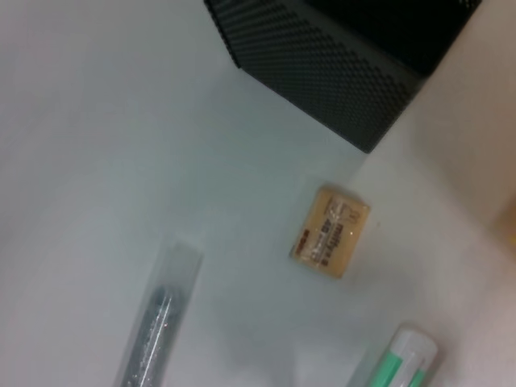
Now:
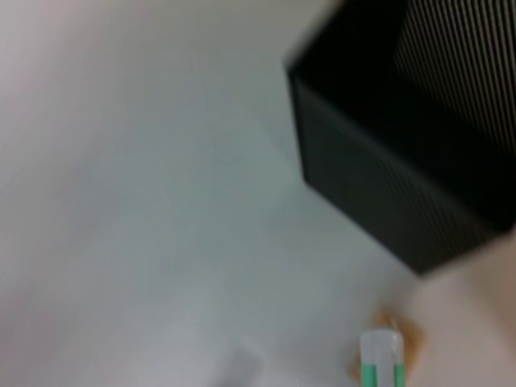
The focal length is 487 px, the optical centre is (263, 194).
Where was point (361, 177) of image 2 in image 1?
[274, 42]
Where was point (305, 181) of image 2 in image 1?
[236, 64]
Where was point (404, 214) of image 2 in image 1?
[323, 78]
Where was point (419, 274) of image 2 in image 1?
[360, 149]
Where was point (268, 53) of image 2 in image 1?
out of view
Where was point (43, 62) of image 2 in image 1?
out of view
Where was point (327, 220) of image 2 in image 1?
[263, 104]
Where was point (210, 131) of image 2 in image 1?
[127, 18]
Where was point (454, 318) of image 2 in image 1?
[397, 189]
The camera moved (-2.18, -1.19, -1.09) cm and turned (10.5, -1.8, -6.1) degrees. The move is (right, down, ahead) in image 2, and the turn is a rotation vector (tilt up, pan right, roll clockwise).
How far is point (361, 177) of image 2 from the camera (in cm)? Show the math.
In image 1: (274, 42)
Lens distortion: small
Without the rotation = (274, 42) rotated by (-10.5, 1.8, 6.1) degrees = (299, 138)
Shift in x = 299 − 361 = -62 px
Pixels from centre = 299 − 263 = 36 px
Depth = (focal length × move right − pixels from centre × move ahead) / shift = (487 × (-2.18) − 36 × (-1.09)) / (-62) = (-1061.66 − (-39.24)) / (-62) = -1022.42 / (-62) = 16.5 cm
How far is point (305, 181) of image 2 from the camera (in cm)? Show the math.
In image 1: (236, 64)
Lens distortion: small
Without the rotation = (236, 64) rotated by (-10.5, 1.8, 6.1) degrees = (261, 155)
Shift in x = 261 − 305 = -44 px
Pixels from centre = 261 − 263 = -2 px
Depth = (focal length × move right − pixels from centre × move ahead) / shift = (487 × (-2.18) − (-2) × (-1.09)) / (-44) = (-1061.66 − 2.18) / (-44) = -1063.84 / (-44) = 24.2 cm
